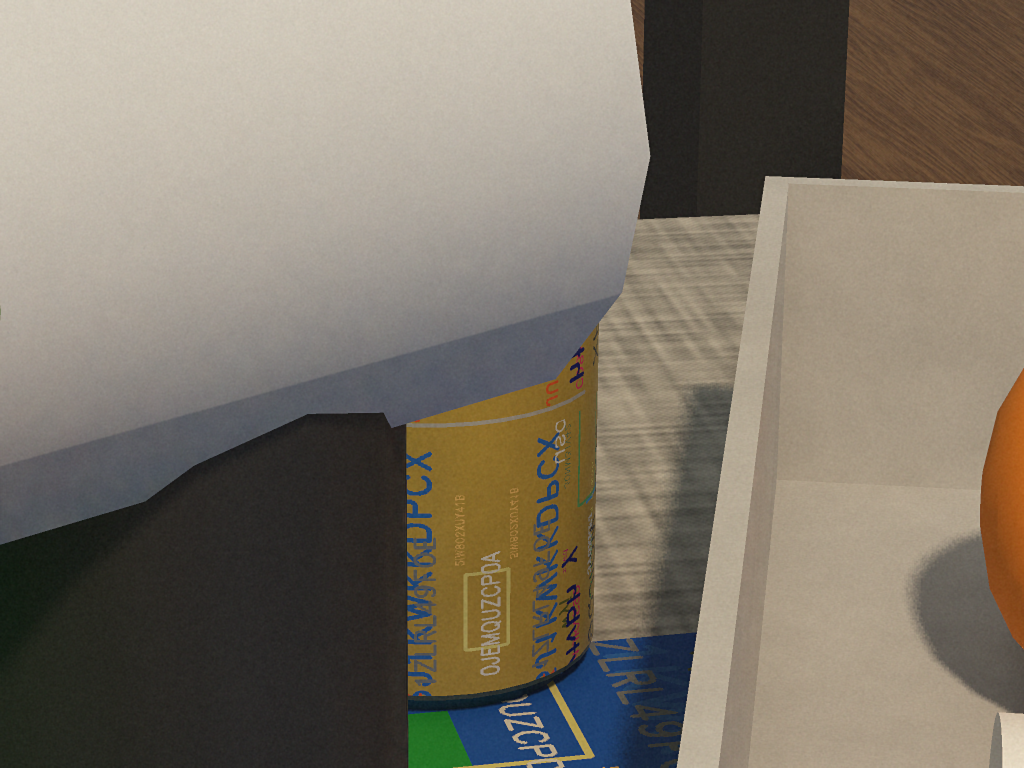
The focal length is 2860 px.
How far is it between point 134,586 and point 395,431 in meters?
0.035

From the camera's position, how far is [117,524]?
0.911 ft

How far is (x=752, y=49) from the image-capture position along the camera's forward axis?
174.9 centimetres

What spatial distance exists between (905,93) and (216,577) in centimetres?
354.5

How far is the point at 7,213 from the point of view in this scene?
0.798ft

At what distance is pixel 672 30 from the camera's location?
1.819 m

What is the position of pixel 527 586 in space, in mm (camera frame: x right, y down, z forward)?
(3, 39, 555)

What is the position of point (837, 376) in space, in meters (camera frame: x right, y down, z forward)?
(0.075, -0.002, 0.660)

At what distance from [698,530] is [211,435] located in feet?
1.266

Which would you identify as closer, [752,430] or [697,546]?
[752,430]

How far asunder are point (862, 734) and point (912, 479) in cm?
13.1

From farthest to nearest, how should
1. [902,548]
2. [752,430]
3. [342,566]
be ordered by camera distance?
[902,548] > [752,430] > [342,566]

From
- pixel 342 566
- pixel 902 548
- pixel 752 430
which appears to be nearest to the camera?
pixel 342 566

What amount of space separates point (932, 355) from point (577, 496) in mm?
130

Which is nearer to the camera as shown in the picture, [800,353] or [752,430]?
[752,430]

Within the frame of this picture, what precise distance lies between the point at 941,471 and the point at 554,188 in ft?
1.295

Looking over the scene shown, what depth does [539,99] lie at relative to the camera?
0.924ft

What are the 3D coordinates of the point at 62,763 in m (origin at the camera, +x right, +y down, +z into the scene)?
(-0.045, 0.038, 0.287)

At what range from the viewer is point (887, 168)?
3411 millimetres

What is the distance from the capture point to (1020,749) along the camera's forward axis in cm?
44.2

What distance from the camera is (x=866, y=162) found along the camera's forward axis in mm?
3436

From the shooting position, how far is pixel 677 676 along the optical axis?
57.7 cm

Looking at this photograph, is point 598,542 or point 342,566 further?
point 598,542
